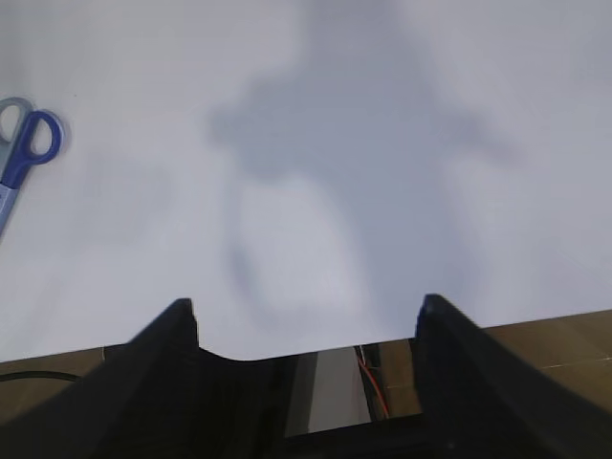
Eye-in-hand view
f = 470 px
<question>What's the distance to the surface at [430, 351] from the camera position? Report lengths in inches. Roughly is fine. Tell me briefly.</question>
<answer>Seen from the camera, the surface at [430, 351] lies at a depth of 4 inches.</answer>
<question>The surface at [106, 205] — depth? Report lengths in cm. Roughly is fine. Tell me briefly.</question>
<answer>The camera sees the surface at [106, 205] at a depth of 31 centimetres.</answer>
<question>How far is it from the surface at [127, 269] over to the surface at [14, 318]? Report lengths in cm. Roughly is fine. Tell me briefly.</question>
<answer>Taking depth into account, the surface at [127, 269] and the surface at [14, 318] are 9 centimetres apart.</answer>
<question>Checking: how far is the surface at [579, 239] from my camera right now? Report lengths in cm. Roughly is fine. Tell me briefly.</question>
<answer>Along the camera's viewing axis, the surface at [579, 239] is 28 centimetres out.</answer>
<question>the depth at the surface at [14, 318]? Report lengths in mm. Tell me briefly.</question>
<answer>The surface at [14, 318] appears at a camera distance of 329 millimetres.</answer>
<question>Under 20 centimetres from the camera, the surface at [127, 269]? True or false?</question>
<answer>False.</answer>
